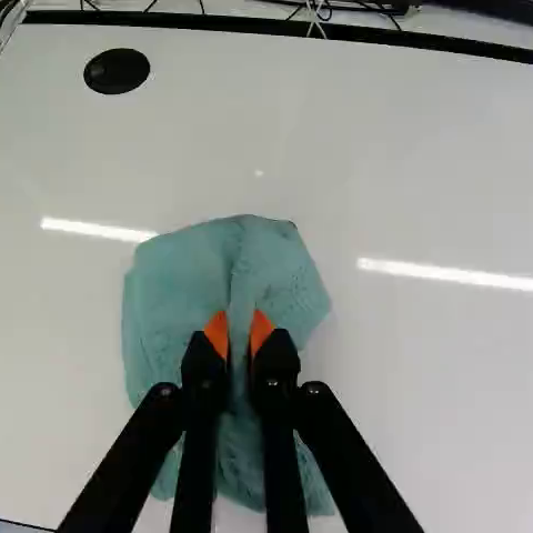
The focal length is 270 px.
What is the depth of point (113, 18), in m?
0.386
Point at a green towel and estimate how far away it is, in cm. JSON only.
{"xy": [177, 278], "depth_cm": 18.6}
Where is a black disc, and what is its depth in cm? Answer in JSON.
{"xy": [117, 72], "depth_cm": 34.8}
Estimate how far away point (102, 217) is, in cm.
27.6
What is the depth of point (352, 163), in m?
0.303
